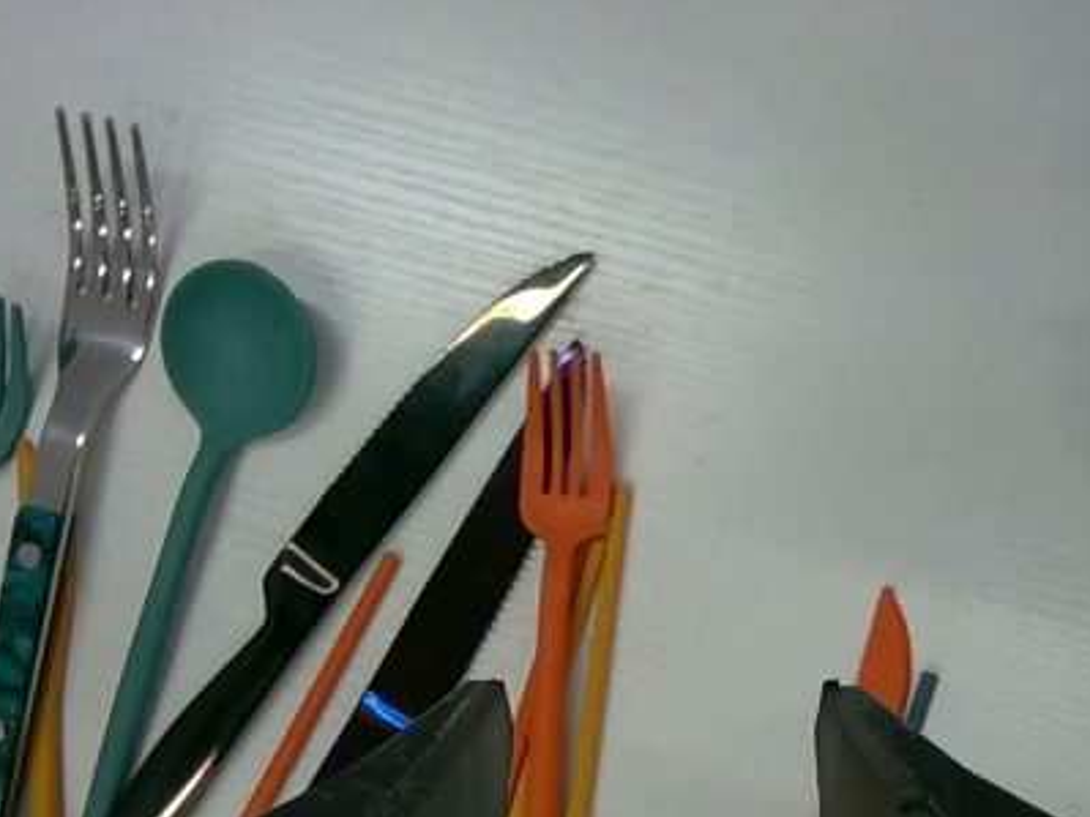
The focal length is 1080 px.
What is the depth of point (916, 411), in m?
0.271
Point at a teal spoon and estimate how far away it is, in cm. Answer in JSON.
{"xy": [239, 340], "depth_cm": 26.4}
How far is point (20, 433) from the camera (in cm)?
28.1
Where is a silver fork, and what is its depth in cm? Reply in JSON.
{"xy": [110, 266], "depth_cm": 27.8}
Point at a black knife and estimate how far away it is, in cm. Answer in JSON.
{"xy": [422, 430], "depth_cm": 27.3}
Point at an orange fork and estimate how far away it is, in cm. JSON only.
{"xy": [566, 452], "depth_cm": 27.1}
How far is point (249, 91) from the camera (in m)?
0.276
